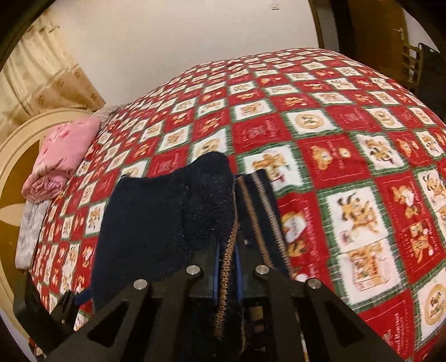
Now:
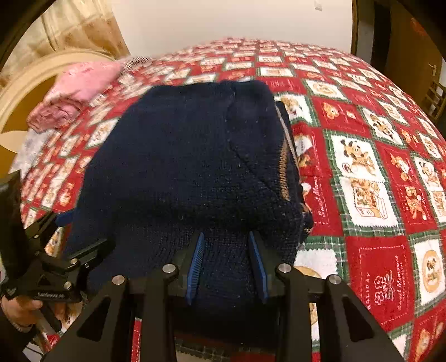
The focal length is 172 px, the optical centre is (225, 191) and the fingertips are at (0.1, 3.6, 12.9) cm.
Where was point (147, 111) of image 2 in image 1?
[122, 213]
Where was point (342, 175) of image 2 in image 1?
[340, 252]
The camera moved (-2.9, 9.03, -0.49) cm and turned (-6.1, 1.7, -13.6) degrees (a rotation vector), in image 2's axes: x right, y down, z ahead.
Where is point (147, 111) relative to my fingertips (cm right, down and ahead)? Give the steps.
Same point in image 1: (122, 213)
Lens distortion: too large to triangulate
Estimated depth ≈ 18.6 cm
Right of the camera ≈ -9.9 cm
Down from the camera ≈ -10.2 cm
From the fingertips = (right, down, depth) - fingertips = (-9.9, -10.2, 18.6) - (0.1, 3.6, 12.9) = (-10.0, -13.8, 5.7) cm
Between the fingers? no
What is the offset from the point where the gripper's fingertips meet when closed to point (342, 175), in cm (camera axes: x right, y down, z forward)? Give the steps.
Same point in image 1: (340, 252)
Lens distortion: too large to triangulate
Estimated depth ≈ 15.5 cm
Right of the camera ≈ 12.8 cm
Down from the camera ≈ -1.8 cm
From the fingertips = (right, down, depth) - fingertips = (12.8, -1.8, 15.5) - (0.1, 3.6, 12.9) = (12.7, -5.4, 2.6) cm
Between the fingers? no
